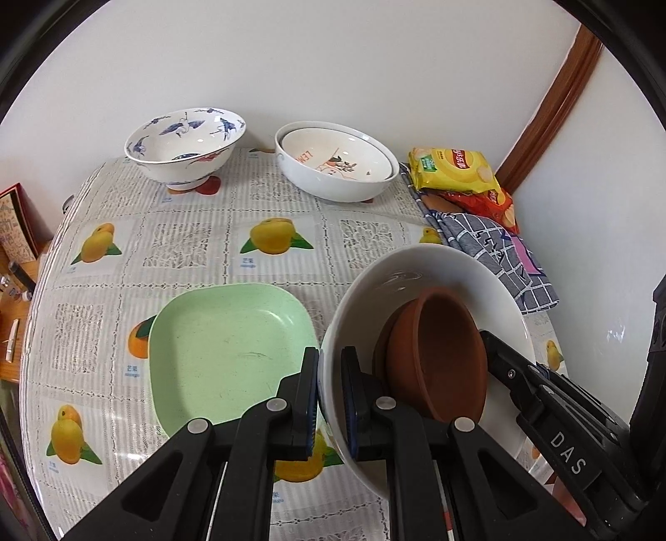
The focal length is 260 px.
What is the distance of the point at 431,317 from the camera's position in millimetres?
123

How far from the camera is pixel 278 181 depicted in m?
0.370

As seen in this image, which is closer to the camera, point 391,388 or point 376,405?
point 376,405

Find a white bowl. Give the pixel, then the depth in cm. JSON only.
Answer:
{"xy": [333, 167], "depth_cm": 40.6}

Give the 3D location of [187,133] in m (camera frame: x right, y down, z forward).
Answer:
(-0.236, -0.262, 0.322)

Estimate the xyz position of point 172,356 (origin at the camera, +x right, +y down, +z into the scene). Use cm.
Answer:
(-13.7, 5.9, 18.9)

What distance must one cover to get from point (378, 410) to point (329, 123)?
46.4cm

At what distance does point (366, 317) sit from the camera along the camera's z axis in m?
0.112

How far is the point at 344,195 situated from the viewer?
13.20 inches

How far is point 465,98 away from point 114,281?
2.266 ft

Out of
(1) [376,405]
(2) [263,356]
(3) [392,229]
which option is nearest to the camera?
(1) [376,405]

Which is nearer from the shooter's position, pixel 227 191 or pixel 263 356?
pixel 263 356

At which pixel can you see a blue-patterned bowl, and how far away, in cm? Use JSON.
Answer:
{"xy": [182, 146], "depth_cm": 32.5}

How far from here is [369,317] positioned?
11.4 cm

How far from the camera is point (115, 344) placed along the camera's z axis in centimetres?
18.7

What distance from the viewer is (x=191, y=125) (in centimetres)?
31.7

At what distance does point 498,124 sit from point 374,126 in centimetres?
34.2

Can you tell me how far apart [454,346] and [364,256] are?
0.724ft

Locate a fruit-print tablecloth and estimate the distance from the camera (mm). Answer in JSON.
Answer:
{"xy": [186, 245], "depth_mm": 267}

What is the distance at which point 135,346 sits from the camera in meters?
0.195

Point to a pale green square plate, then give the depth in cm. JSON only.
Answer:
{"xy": [224, 350], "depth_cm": 21.0}
